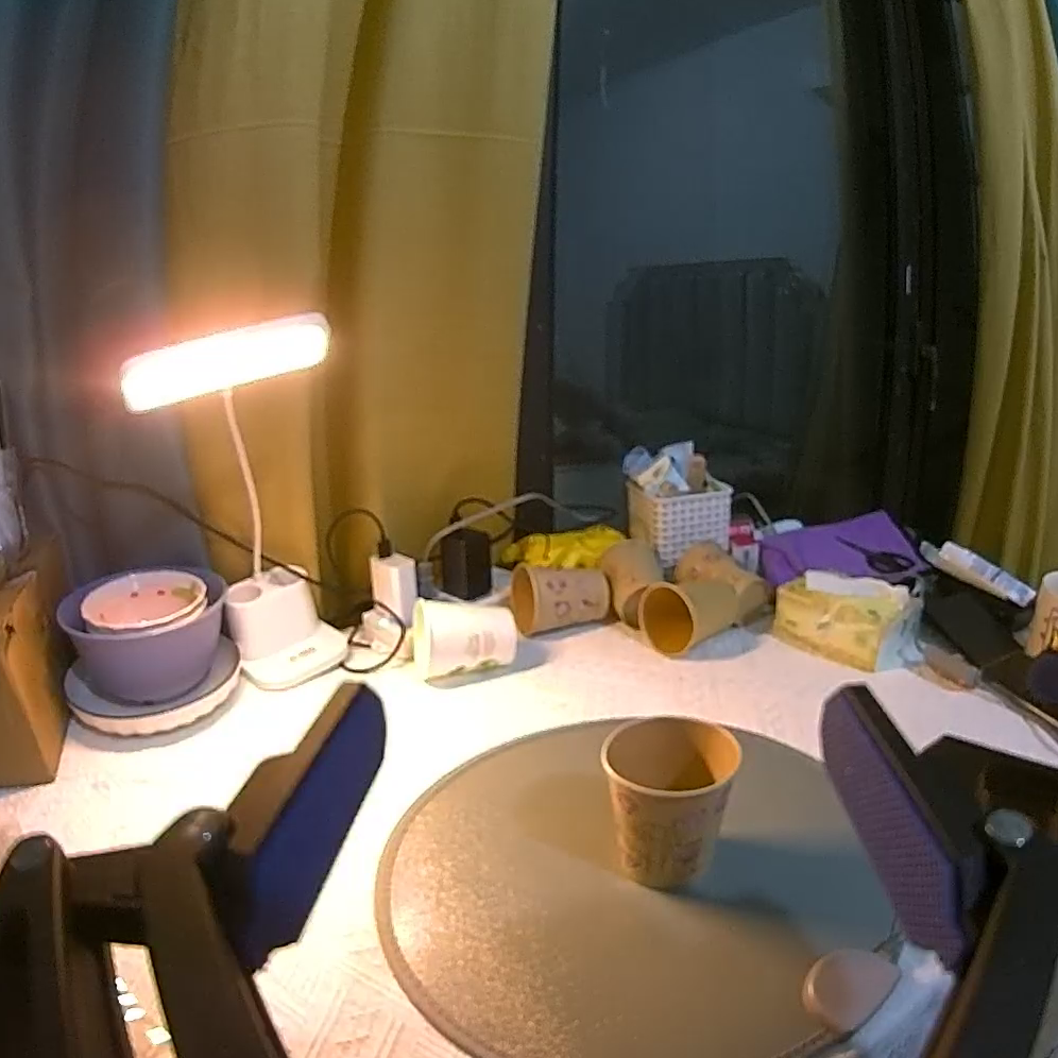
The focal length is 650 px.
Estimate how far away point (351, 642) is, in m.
0.61
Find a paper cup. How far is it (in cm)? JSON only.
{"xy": [669, 773], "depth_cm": 36.4}
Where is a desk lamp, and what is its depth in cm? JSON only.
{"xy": [280, 634], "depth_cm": 55.3}
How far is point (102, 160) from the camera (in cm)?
36.7
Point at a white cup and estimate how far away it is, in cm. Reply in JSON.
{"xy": [457, 640], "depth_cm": 54.1}
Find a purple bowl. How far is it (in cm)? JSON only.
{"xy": [138, 668], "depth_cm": 41.3}
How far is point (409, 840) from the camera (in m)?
0.36
